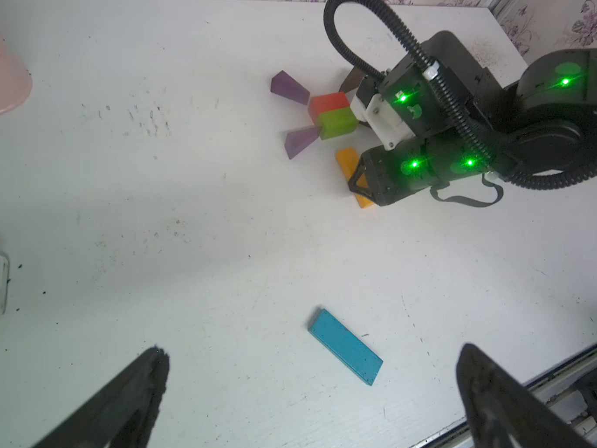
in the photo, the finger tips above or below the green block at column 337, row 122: below
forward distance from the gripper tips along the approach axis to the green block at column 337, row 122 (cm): 39.0
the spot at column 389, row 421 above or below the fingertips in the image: below
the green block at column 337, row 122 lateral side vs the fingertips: right
